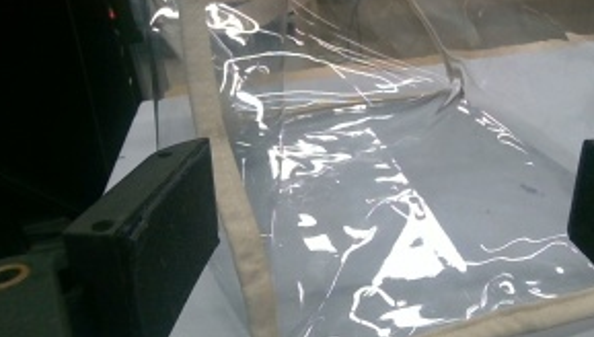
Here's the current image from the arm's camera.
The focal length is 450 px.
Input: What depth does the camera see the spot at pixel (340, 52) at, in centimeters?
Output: Approximately 46.1 centimeters.
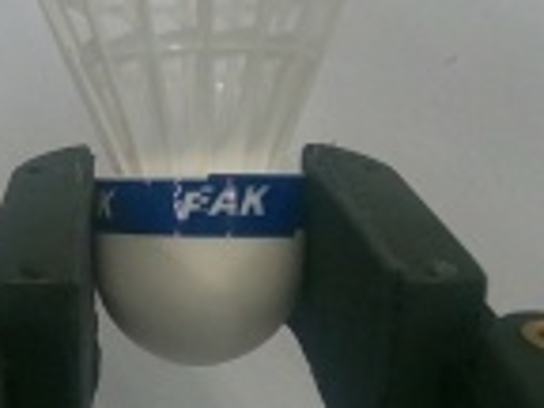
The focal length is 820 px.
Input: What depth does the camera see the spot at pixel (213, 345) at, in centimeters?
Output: Approximately 10.1 centimeters.
